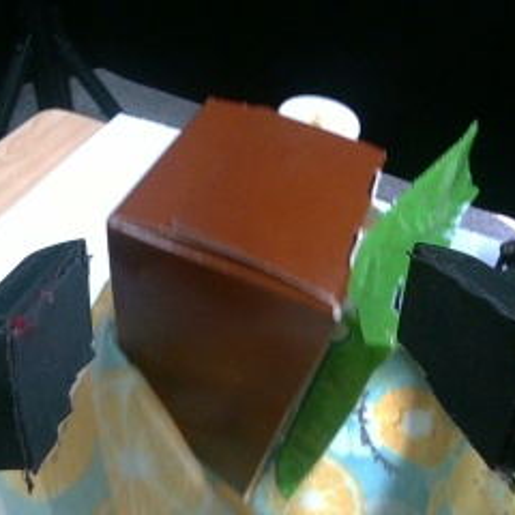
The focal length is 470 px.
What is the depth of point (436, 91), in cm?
108.8
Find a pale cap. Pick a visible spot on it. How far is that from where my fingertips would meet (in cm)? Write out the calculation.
Where the fingertips would meet: at (245, 266), depth ≈ 11.2 cm
Pale cap: at (318, 110), depth ≈ 16.5 cm
Ahead = object depth − fingertip depth = 16.5 − 11.2 = 5.3 cm
Right of the fingertips ≈ 3.1 cm
Down from the fingertips ≈ -5.4 cm
Distance = √(ahead² + right² + down²) = √(5.3² + 3.1² + (-5.4)²) = 8.2 cm
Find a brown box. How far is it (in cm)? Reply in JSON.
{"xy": [237, 267], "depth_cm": 8.6}
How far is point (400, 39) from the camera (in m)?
1.048
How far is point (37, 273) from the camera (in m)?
0.082
